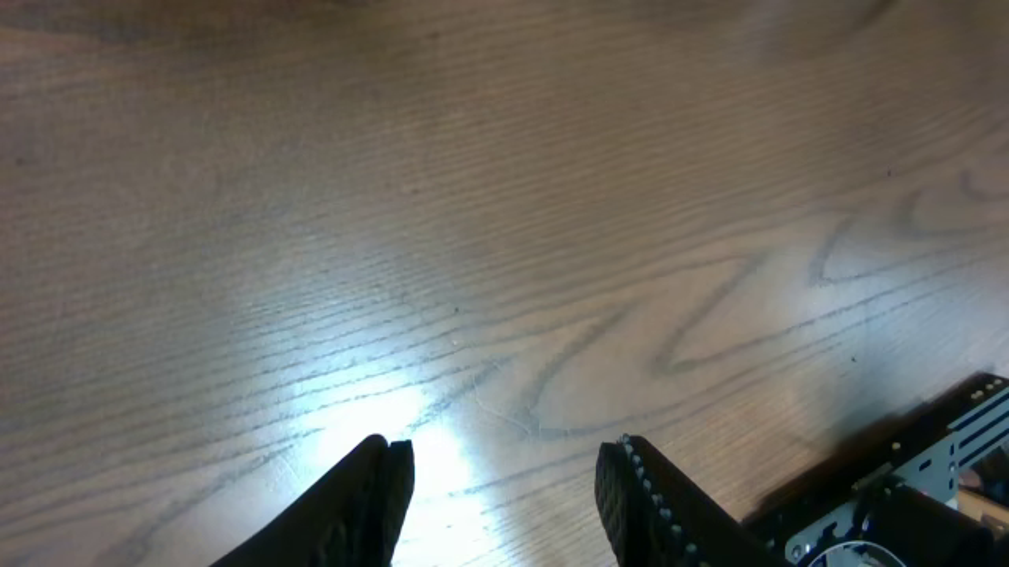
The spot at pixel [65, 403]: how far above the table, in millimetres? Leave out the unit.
0
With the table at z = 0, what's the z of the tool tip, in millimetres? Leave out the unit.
165
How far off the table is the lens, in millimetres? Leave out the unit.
245
